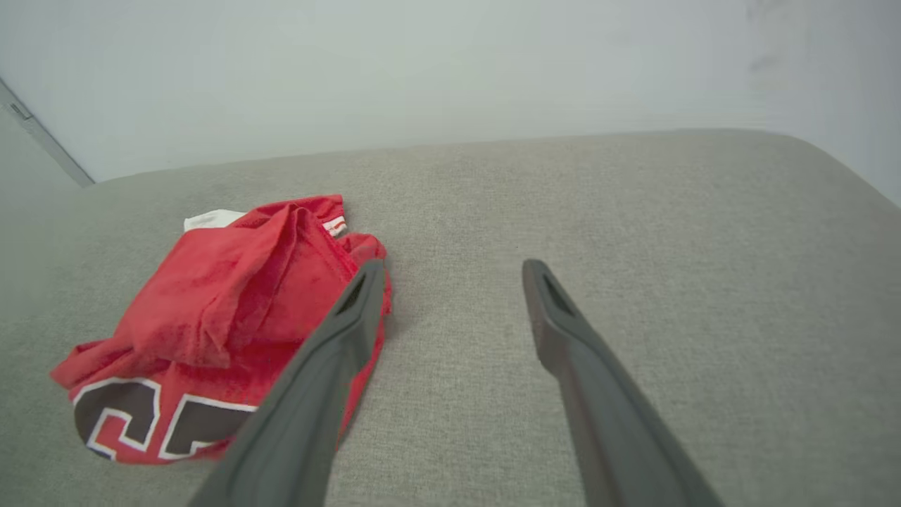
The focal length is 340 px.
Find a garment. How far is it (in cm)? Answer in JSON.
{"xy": [167, 384], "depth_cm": 16.1}
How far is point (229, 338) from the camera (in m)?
0.157
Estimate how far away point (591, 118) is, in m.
0.555
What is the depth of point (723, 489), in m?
0.150
